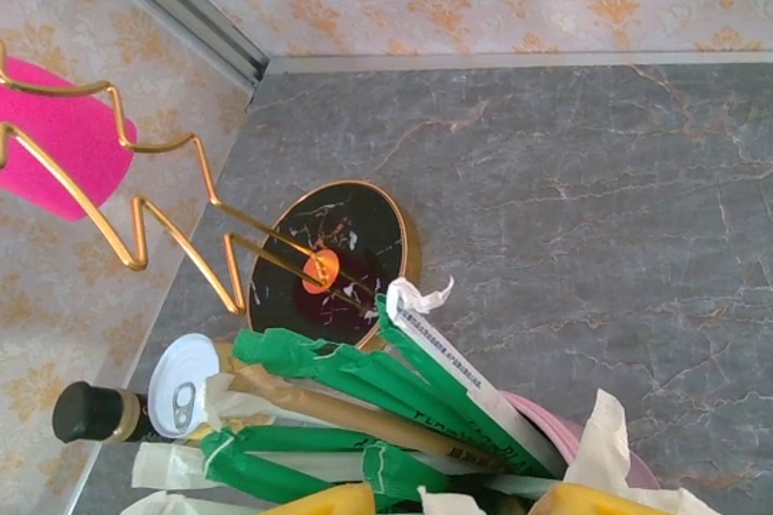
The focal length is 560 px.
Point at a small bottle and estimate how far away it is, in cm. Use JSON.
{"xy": [90, 412], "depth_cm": 37.3}
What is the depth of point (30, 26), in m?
0.472
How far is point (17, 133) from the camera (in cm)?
23.8
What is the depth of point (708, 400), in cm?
29.5
